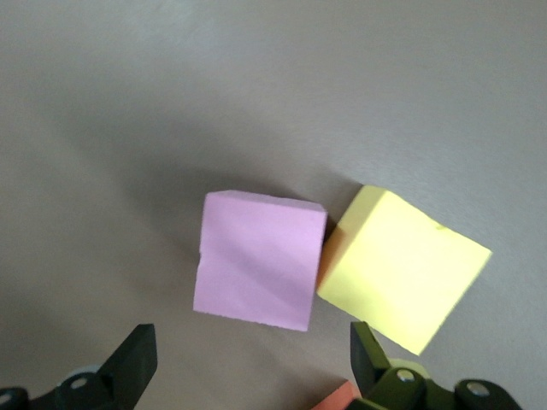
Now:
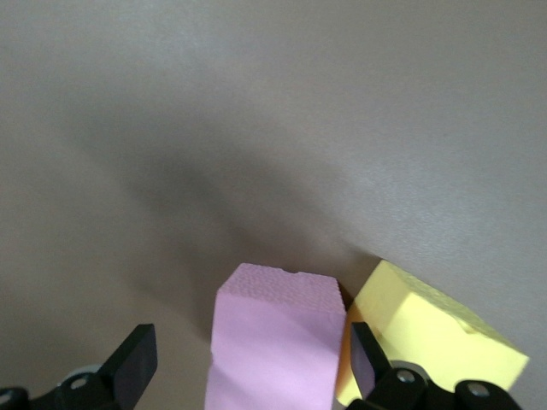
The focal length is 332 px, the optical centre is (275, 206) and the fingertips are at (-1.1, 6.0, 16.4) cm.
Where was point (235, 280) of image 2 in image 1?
[223, 192]
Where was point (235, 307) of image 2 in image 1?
[223, 206]
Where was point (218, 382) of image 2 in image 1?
[205, 273]
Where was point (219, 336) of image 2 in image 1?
[207, 231]
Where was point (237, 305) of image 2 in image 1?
[224, 204]
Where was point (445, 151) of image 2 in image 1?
[424, 83]
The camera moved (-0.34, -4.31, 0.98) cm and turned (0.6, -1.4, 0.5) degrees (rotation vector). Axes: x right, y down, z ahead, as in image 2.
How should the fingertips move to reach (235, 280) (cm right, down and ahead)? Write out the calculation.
Same point in image 1: (223, 192)
Lens distortion: small
With the camera's turn undone = (223, 192) rotated by (-0.6, 1.4, -0.5) degrees = (231, 196)
Parallax in y = 196 - 280 = -84 px
Pixels from centre = 196 - 206 = -10 px
Depth = (focal length * move down - pixels from centre * move ahead) / parallax = (332 * (-4.31) - (-10) * 0.98) / (-84) = (-1430.92 - (-9.8)) / (-84) = -1421.12 / (-84) = 16.9 cm
Right of the camera = (x - centre x) * depth / focal length = (235 - 275) * 16.9 / 332 = -2.0 cm
Down from the camera = (y - centre y) * depth / focal length = (280 - 206) * 16.9 / 332 = 3.8 cm
Offset = (right, down, depth) - fingertips = (-2.0, 3.8, 16.9) - (-1.1, 6.0, 16.4) = (-0.9, -2.2, 0.5) cm
If I closed now, would that point be between the fingertips? no
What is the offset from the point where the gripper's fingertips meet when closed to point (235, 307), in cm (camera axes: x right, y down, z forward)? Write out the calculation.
Same point in image 1: (223, 206)
Lens distortion: small
With the camera's turn undone = (223, 206) rotated by (-0.6, 1.4, -0.5) degrees = (231, 210)
Parallax in y = 210 - 307 = -97 px
Pixels from centre = 210 - 206 = 4 px
Depth = (focal length * move down - pixels from centre * move ahead) / parallax = (332 * (-4.31) - 4 * 0.98) / (-97) = (-1430.92 - 3.92) / (-97) = -1434.84 / (-97) = 14.8 cm
Right of the camera = (x - centre x) * depth / focal length = (235 - 275) * 14.8 / 332 = -1.8 cm
Down from the camera = (y - centre y) * depth / focal length = (307 - 206) * 14.8 / 332 = 4.5 cm
Offset = (right, down, depth) - fingertips = (-1.8, 4.5, 14.8) - (-1.1, 6.0, 16.4) = (-0.7, -1.5, -1.6) cm
If I closed now, would that point be between the fingertips? maybe
